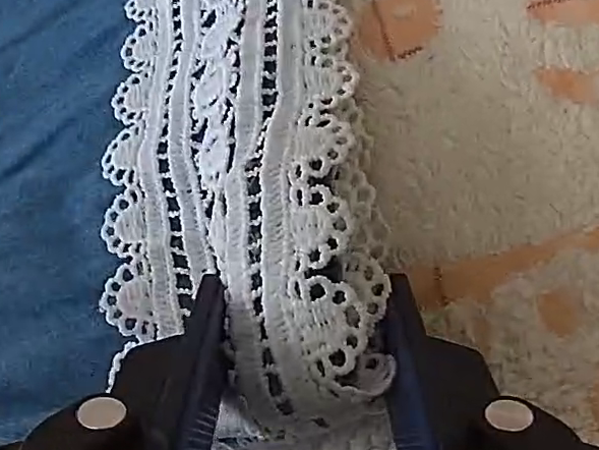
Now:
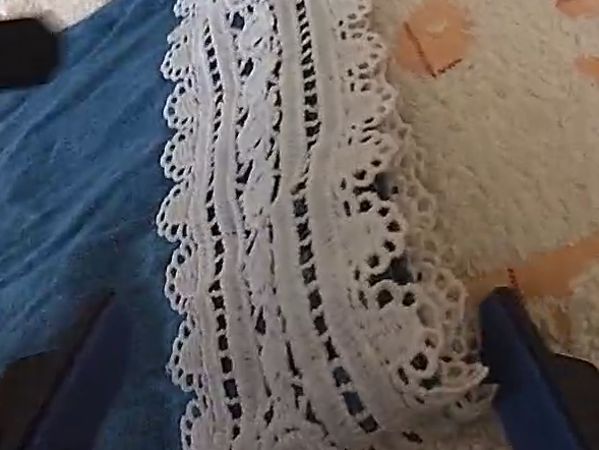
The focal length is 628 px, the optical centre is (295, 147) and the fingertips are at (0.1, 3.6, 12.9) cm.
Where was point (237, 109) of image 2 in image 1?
[194, 61]
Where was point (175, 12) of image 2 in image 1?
out of view
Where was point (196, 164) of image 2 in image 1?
[148, 110]
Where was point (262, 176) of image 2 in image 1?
[218, 140]
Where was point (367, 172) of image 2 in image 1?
[322, 163]
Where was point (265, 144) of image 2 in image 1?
[221, 105]
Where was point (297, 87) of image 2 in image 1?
[257, 49]
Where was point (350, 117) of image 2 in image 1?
[307, 93]
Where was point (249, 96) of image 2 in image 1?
[208, 49]
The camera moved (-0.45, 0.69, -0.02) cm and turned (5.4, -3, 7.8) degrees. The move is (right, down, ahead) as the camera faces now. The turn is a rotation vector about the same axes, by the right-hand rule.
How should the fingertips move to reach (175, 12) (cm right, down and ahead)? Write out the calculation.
In image 1: out of view, so can't triangulate
Depth ≈ 21.6 cm
Right of the camera ≈ -4.2 cm
Down from the camera ≈ -4.8 cm
Offset = (right, down, depth) − fingertips = (-4.2, -4.8, 21.6) − (0.1, 3.6, 12.9) = (-4.3, -8.4, 8.7) cm
Between the fingers? no
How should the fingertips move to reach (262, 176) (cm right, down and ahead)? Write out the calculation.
In image 1: (218, 140)
Lens distortion: small
With the camera's turn undone = (218, 140) rotated by (-5.4, 3, -7.8) degrees = (255, 207)
Shift in y = 207 − 176 = 31 px
Pixels from centre = 207 − 147 = 60 px
Depth = (focal length × move down − pixels from centre × move ahead) / shift = (628 × 0.69 − 60 × (-0.02)) / 31 = (433.32 − (-1.2)) / 31 = 434.52 / 31 = 14.0 cm
Right of the camera = (x − centre x) × depth / focal length = (262 − 295) × 14.0 / 628 = -0.7 cm
Down from the camera = (y − centre y) × depth / focal length = (176 − 147) × 14.0 / 628 = 0.6 cm
Offset = (right, down, depth) − fingertips = (-0.7, 0.6, 14.0) − (0.1, 3.6, 12.9) = (-0.8, -3.0, 1.1) cm
Between the fingers? no
